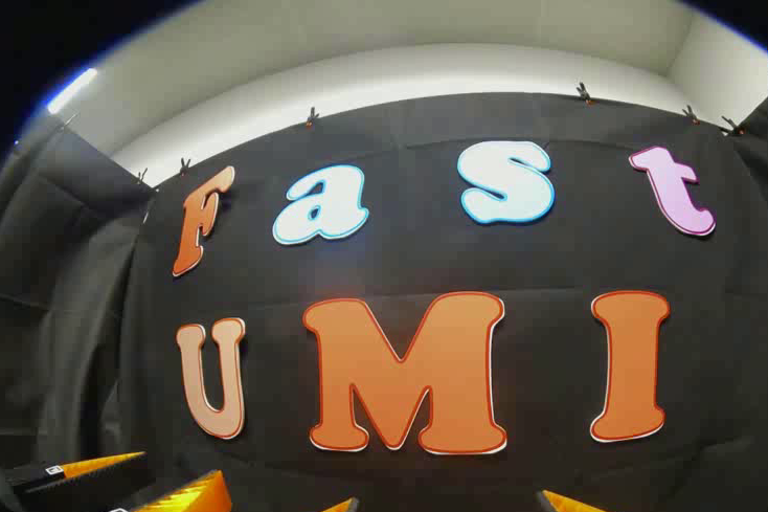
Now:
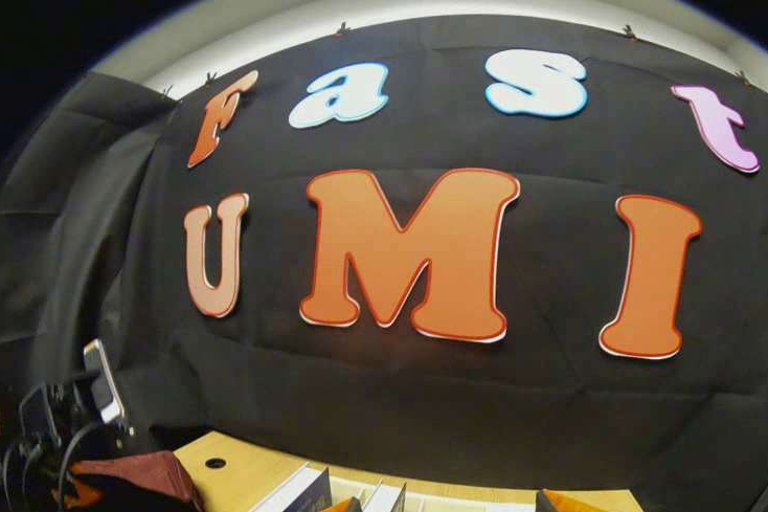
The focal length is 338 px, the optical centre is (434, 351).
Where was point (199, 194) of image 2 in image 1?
[189, 309]
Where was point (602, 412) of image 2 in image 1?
[602, 489]
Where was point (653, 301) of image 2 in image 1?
[634, 388]
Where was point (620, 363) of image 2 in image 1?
[612, 448]
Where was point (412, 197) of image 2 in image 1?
[406, 325]
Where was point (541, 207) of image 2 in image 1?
[524, 319]
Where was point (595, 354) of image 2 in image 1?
[589, 444]
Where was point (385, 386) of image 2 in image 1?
[402, 497]
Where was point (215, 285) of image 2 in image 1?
[218, 408]
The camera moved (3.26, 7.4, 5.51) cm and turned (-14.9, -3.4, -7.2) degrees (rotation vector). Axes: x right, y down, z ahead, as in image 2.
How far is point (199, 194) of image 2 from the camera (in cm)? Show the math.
Same point in image 1: (189, 309)
Lens distortion: too large to triangulate
Depth by eye ~ 56.8 cm
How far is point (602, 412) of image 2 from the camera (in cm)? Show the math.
Same point in image 1: (602, 489)
Lens distortion: too large to triangulate
Depth by eye ~ 52.4 cm
